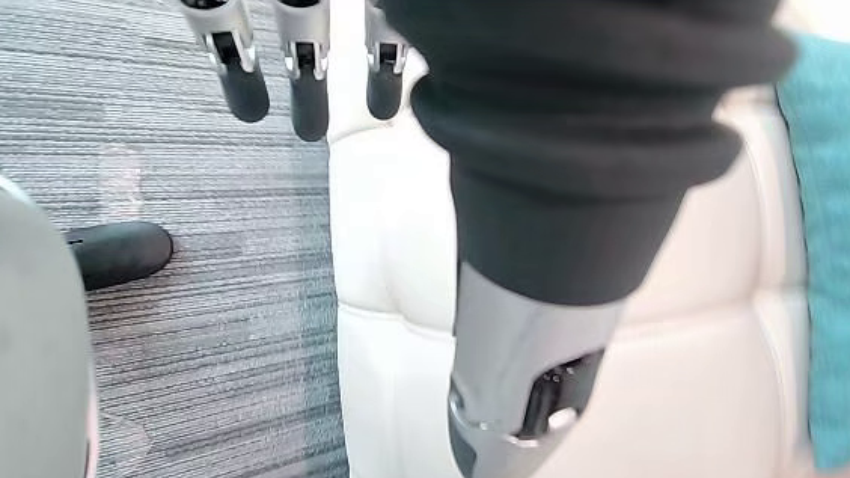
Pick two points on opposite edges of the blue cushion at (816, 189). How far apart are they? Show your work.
True span ≈ 40.3 cm
Opposite edges: (816, 38), (816, 466)
Apparent span = 466 - 38 = 428 px
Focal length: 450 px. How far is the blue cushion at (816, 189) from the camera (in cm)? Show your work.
Distance from the camera = focal length · true span / apparent span = 450 · 40.3 / 428 = 42.4 cm
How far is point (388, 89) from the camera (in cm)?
18.2
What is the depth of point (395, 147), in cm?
41.4
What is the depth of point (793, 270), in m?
0.422
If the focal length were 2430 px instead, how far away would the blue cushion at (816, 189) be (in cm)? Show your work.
Distance from the camera = focal length · true span / apparent span = 2430 · 40.3 / 428 = 228.8 cm
